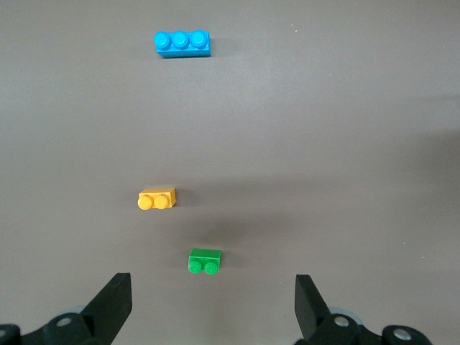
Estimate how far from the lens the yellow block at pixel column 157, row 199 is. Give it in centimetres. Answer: ~52.2 centimetres.
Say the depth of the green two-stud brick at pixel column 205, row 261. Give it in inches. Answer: ~22.1 inches.
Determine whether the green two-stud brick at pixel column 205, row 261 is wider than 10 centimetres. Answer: No.
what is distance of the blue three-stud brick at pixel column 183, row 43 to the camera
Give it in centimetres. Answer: ~47.9 centimetres.
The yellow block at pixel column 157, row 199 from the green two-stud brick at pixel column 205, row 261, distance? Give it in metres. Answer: ~0.160 metres.
